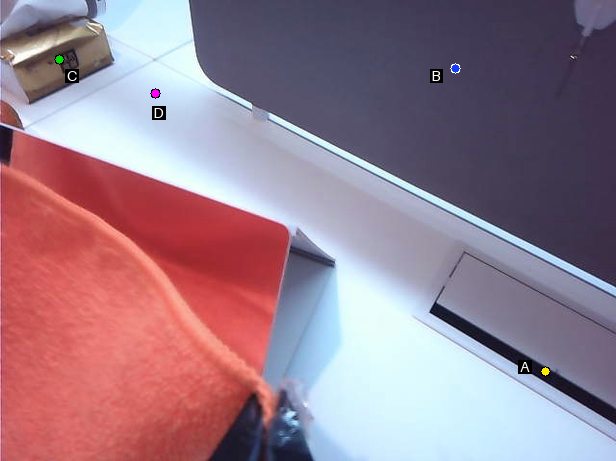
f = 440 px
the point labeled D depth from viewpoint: 61 centimeters
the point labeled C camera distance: 57 centimeters
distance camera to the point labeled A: 40 centimeters
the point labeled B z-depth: 39 centimeters
